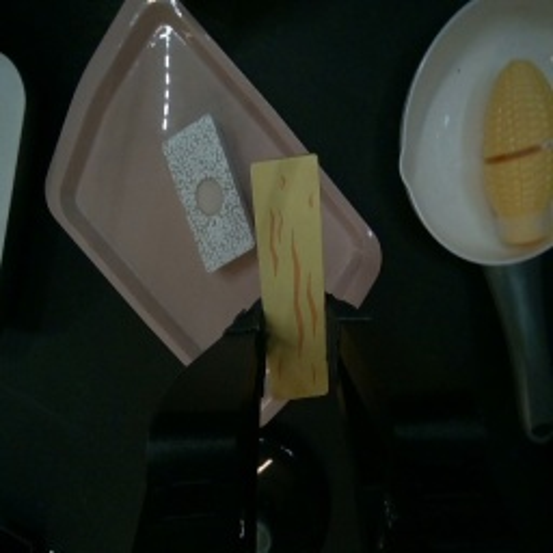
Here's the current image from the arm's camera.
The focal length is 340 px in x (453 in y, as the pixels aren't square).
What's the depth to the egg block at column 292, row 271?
12.4 centimetres.
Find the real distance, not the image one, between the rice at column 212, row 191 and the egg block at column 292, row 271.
11.1 centimetres.
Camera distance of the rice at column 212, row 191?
21.6 centimetres.
